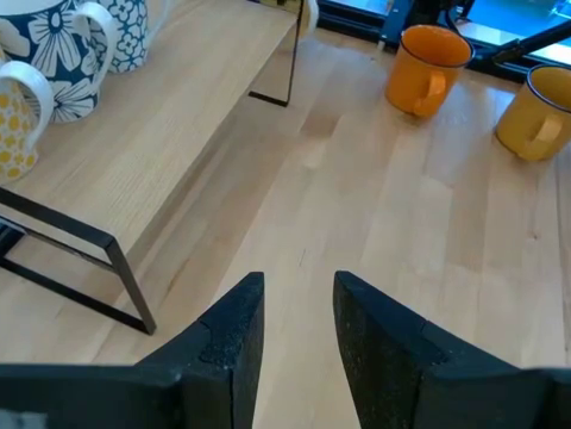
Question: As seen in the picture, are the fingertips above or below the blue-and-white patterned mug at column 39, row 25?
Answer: Below.

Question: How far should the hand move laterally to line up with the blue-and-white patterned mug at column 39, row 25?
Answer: Left: 17.4 centimeters.

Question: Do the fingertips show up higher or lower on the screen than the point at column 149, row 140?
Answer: Lower.

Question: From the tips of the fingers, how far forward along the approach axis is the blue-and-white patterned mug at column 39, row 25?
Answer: Around 21.5 centimeters.

